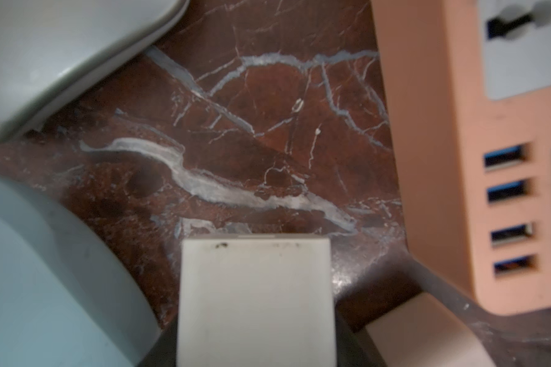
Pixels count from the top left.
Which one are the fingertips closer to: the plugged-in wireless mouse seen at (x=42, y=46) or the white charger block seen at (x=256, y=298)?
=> the white charger block
